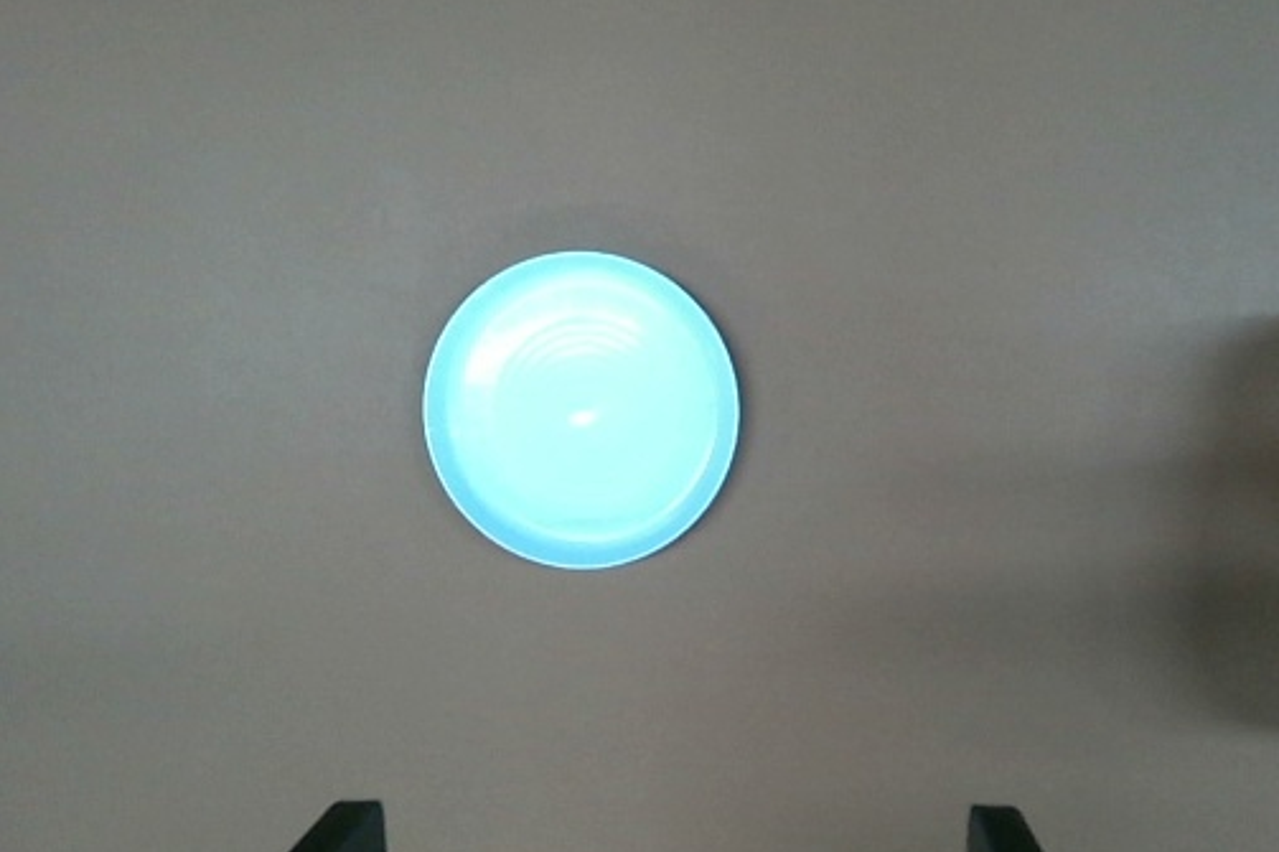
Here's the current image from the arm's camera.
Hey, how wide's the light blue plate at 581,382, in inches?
7.3 in
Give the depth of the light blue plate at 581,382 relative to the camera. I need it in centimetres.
58.7 cm
